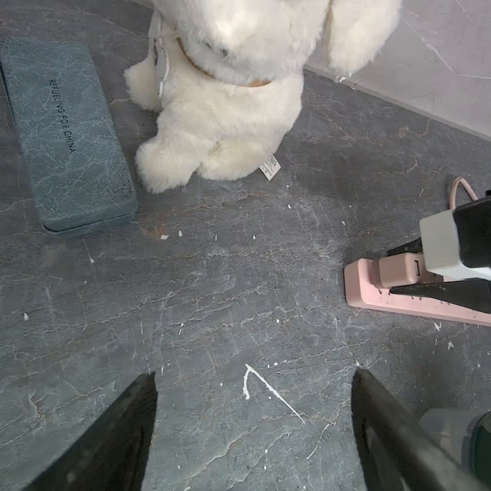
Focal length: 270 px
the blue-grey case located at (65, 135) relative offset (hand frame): 145 mm to the left, 56 mm up and 160 mm forward
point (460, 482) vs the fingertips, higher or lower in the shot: lower
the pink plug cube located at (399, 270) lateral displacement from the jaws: 134 mm to the right
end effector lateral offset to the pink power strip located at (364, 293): 110 mm to the right
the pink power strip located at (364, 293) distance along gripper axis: 156 mm
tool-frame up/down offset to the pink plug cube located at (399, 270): 53 mm down
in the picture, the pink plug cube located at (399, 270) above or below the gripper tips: above
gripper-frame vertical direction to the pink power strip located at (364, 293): down
